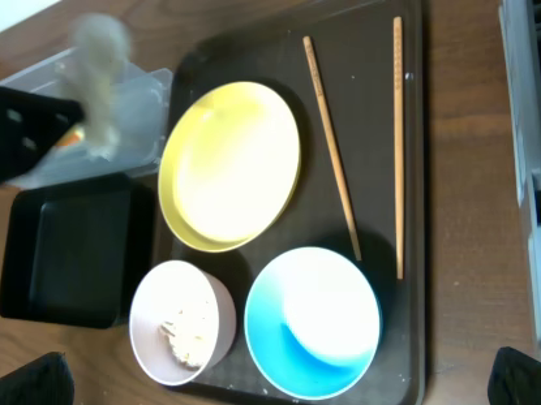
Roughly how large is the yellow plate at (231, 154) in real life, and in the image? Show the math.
Actual size ≈ 18.2 cm
Edges: (190, 245), (268, 89)
Apparent size = √((268 - 190)² + (245 - 89)²) = 174 px
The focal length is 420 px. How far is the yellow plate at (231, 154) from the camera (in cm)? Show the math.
Depth = focal length · actual size / apparent size = 420 · 18.2 / 174 = 43.9 cm
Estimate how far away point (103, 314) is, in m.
0.534
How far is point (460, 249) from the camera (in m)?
0.330
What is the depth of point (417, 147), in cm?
35.4
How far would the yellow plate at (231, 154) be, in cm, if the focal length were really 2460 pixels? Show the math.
Depth = focal length · actual size / apparent size = 2460 · 18.2 / 174 = 257.3 cm
